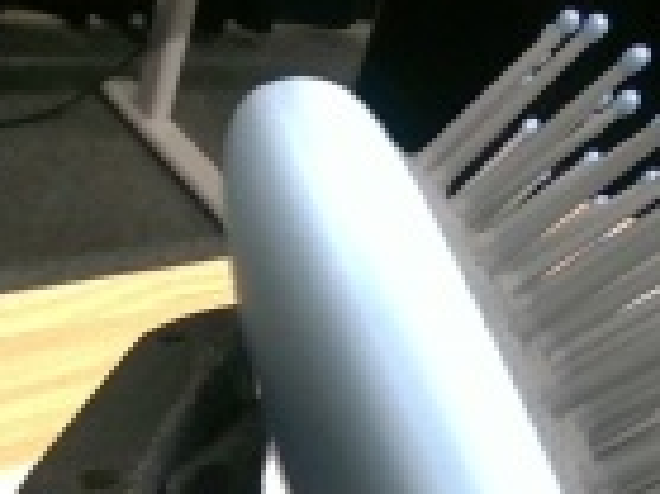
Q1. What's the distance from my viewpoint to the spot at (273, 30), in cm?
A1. Close to 241.6cm.

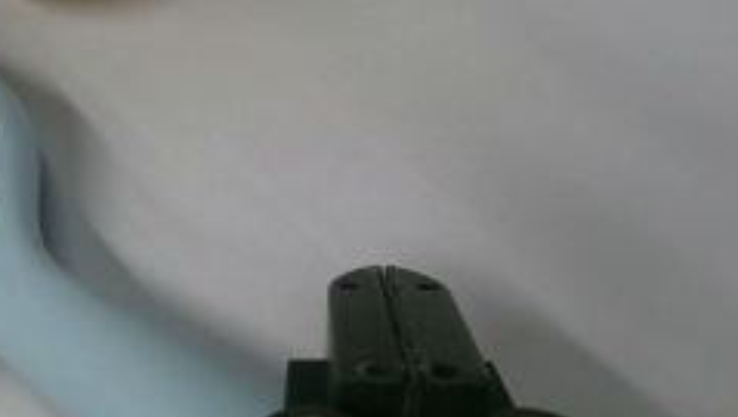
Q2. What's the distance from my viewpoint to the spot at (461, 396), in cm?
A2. Close to 7.0cm.

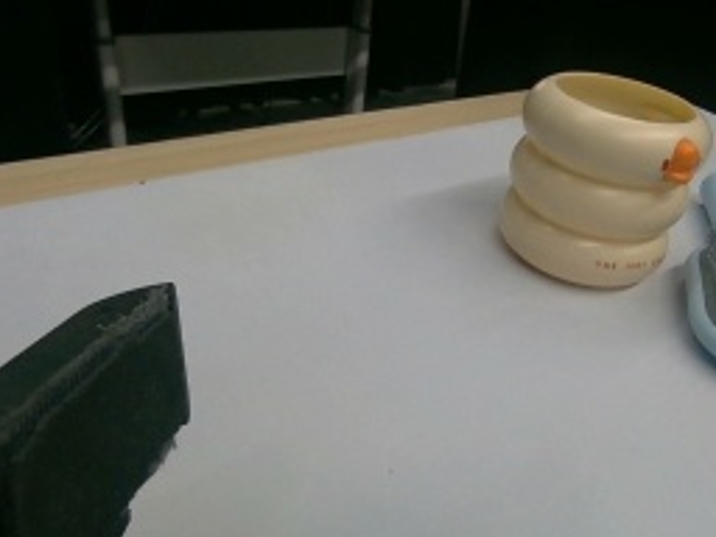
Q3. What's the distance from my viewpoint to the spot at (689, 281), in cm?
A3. Close to 32.5cm.

